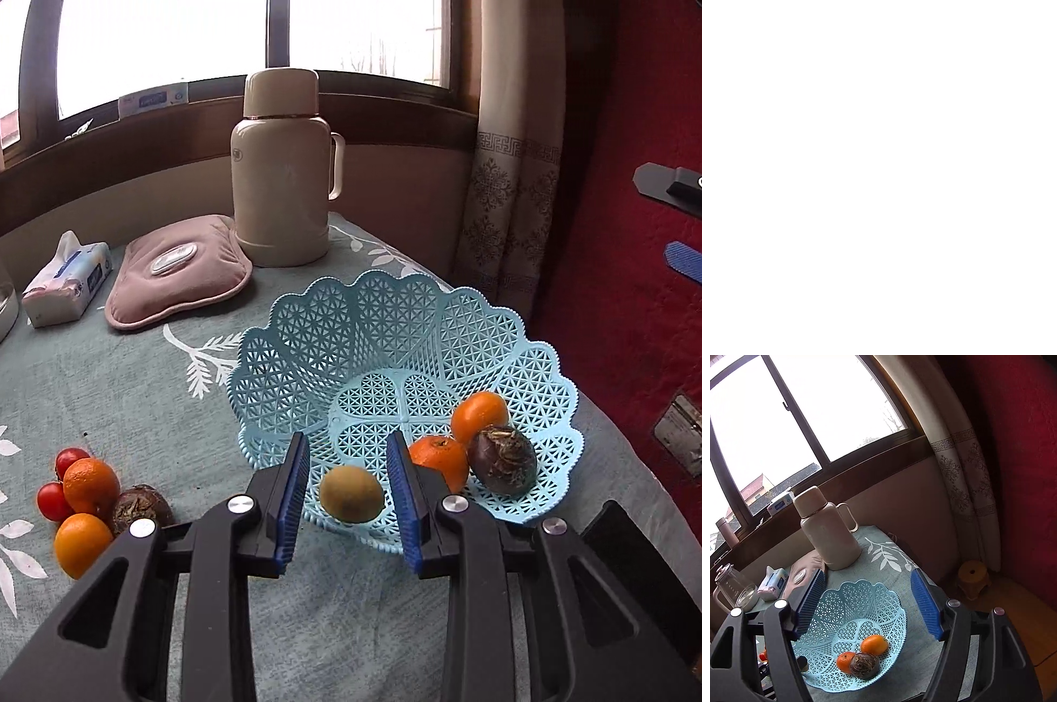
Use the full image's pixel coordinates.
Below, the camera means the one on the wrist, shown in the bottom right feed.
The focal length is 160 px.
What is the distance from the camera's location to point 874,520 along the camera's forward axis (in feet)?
2.512

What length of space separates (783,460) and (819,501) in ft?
1.647

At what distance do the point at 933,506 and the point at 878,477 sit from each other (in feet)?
1.143

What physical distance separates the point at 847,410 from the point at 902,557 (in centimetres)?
79.1

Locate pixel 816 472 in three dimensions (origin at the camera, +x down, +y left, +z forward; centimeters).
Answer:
(-28.1, 32.7, 73.6)

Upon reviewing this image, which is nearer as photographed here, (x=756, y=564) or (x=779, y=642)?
(x=779, y=642)

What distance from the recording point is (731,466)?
55.7cm

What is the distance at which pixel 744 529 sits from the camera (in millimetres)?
664

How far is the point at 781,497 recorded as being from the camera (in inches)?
23.29

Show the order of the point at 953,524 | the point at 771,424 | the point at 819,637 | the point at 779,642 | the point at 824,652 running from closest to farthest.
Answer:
the point at 779,642 < the point at 824,652 < the point at 819,637 < the point at 771,424 < the point at 953,524

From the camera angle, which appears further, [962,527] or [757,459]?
[962,527]

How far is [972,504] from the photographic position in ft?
2.510

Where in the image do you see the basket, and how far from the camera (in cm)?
[868, 600], 29.3 cm

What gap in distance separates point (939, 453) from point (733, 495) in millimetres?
1099

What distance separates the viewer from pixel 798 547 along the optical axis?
666 millimetres

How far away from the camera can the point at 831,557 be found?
0.457 m

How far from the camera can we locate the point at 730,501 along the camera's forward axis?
595mm

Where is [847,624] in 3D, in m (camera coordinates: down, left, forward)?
(0.192, 0.069, 0.280)
